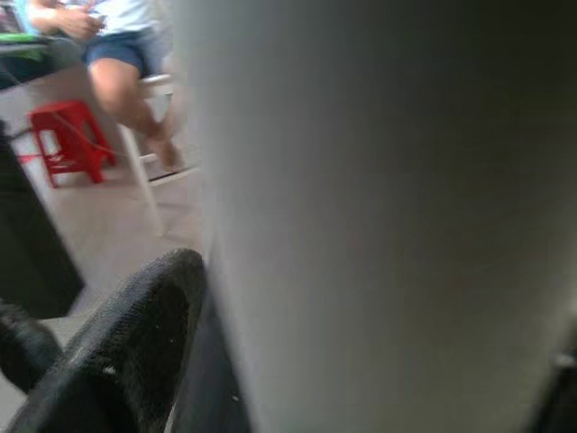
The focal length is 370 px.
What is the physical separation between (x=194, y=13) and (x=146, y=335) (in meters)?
0.056

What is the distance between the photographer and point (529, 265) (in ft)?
0.188

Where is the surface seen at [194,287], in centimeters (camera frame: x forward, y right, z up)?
(8.1, -2.1, -1.7)

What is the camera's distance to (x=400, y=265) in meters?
0.056

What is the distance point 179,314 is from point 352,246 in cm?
4.3

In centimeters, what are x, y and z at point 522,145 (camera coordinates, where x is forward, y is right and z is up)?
(4.9, 3.2, 0.9)

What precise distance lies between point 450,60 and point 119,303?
0.070 meters

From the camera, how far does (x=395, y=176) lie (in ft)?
0.167

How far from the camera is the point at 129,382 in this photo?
63 millimetres

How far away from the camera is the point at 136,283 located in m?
0.077

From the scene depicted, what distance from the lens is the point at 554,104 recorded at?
4.7 centimetres

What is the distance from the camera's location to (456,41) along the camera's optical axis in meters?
0.044

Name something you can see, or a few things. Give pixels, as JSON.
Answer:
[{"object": "seated person", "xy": [107, 35]}]

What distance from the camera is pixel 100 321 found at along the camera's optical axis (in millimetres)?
67
